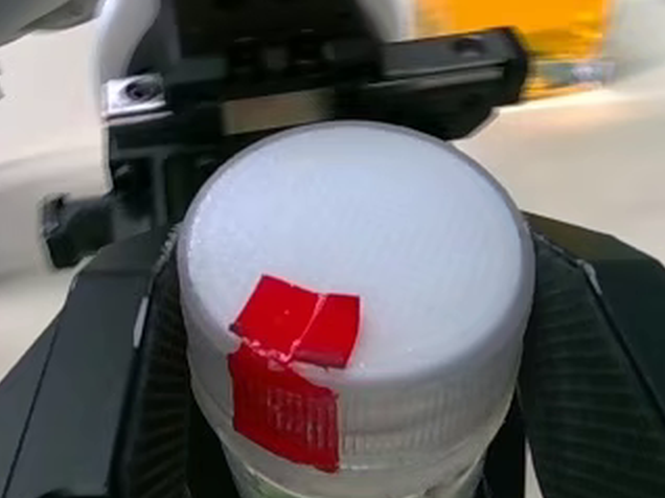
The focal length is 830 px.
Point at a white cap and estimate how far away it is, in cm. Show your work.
Pixel: (373, 212)
Edge pixels: (185, 313), (525, 313)
Span in pixels = 525 - 185 = 340 px
True span ~ 3.2 cm
Distance = focal length * true span / span in pixels = 830 * 3.2 / 340 = 7.8 cm
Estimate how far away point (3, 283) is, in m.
0.34
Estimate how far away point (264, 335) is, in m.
0.07
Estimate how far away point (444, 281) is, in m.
0.08
